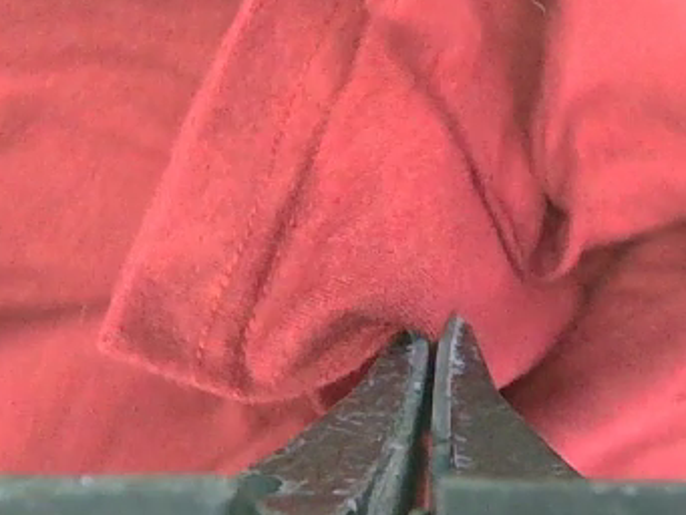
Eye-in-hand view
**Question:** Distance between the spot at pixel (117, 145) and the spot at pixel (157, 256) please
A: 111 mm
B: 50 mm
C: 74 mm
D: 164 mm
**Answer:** C

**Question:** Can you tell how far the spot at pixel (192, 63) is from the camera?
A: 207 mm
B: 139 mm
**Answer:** A

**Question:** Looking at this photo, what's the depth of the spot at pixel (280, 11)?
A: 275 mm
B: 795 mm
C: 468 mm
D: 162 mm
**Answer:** D

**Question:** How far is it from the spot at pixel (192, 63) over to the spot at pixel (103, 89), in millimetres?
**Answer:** 24 mm

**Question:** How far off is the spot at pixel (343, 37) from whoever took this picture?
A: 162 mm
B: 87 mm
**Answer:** A

